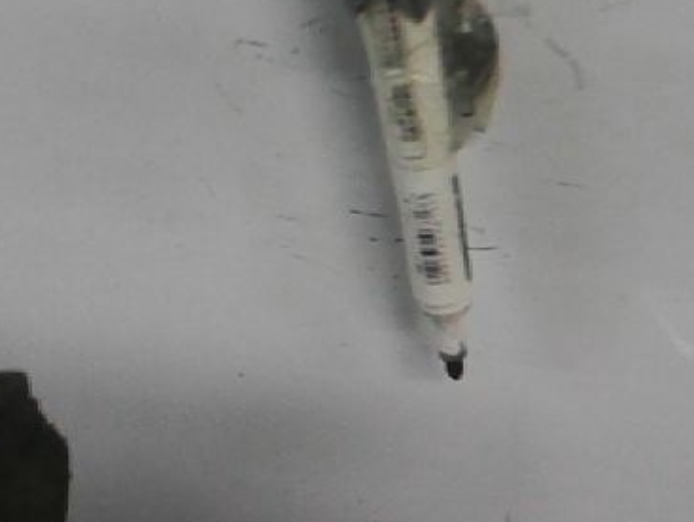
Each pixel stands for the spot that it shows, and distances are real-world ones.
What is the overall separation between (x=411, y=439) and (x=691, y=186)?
0.11 metres

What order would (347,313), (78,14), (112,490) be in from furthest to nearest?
(112,490), (347,313), (78,14)

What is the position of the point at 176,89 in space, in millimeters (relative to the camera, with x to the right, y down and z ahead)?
(-42, -42, 232)

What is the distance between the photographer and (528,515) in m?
0.28

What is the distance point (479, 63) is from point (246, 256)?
0.08 meters

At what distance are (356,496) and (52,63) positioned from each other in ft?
0.50

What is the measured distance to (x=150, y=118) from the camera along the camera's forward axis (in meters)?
0.24

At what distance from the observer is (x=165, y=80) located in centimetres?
23.1

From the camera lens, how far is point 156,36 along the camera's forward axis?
0.743 feet

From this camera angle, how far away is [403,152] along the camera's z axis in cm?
20.0

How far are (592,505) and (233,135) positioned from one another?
0.15 metres

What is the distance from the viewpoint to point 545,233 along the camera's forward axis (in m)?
0.24

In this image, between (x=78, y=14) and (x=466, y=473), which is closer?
(x=78, y=14)

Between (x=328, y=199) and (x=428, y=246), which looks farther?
(x=328, y=199)

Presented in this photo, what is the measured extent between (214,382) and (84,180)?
69 mm

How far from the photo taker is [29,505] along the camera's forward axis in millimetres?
93

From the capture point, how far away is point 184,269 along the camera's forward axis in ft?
0.84

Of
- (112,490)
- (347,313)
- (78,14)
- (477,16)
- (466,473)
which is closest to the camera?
(477,16)

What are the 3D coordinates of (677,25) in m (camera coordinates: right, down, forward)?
(0.075, -0.053, 0.206)

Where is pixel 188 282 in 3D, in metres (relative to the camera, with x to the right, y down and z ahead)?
(-0.043, 0.006, 0.258)

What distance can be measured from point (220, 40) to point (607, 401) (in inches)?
5.60

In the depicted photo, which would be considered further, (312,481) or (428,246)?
(312,481)

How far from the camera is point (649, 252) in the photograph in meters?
0.23
